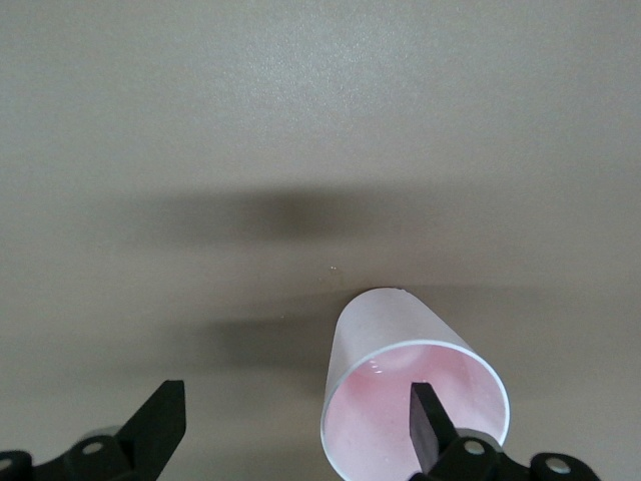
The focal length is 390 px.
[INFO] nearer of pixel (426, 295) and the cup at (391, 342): The cup at (391, 342).
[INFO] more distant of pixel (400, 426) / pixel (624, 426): Pixel (624, 426).
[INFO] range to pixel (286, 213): 21.2 centimetres.
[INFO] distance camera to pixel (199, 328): 22.9 centimetres.
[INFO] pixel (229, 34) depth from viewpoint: 18.6 centimetres.
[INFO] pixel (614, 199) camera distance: 21.4 centimetres.
